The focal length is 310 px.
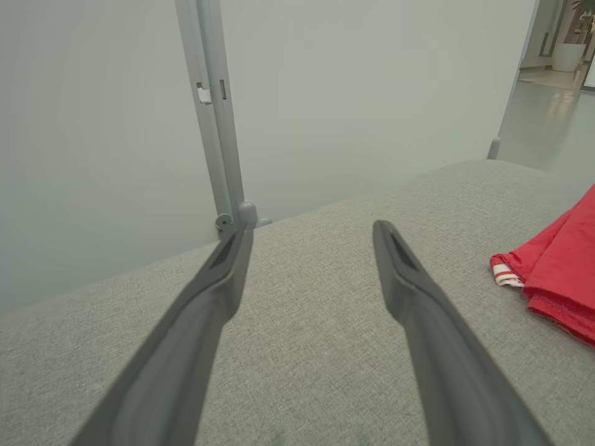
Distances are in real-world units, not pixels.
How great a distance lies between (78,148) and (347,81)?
1.762 ft

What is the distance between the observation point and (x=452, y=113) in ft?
2.925

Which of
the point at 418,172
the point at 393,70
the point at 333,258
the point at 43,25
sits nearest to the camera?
the point at 333,258

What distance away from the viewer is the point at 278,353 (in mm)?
221

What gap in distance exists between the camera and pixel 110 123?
47.7 centimetres

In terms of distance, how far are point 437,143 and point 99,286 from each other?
934 millimetres

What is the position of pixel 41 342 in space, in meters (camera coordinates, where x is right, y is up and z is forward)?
(-0.207, -0.096, 0.243)

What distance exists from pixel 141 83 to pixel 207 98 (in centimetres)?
10.9

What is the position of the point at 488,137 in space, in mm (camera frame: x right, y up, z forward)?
(680, 306, 1043)

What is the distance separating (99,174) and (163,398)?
0.551m

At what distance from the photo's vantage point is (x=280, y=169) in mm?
689

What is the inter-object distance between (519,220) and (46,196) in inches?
26.92

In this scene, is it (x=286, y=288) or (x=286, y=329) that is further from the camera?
(x=286, y=288)

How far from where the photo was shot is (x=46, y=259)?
1.697ft

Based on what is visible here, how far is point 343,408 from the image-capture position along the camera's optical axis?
0.187 m

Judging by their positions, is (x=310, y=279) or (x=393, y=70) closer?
(x=310, y=279)

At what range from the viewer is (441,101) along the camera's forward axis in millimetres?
845

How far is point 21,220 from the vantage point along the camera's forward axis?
1.552ft

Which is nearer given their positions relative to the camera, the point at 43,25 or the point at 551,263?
the point at 551,263

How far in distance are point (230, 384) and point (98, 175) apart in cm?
45.4

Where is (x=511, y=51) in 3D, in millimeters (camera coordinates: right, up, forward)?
(672, 540, 896)

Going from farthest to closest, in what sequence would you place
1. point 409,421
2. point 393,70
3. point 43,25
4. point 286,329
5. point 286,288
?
point 393,70 > point 43,25 > point 286,288 > point 286,329 > point 409,421

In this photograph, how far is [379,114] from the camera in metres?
0.754
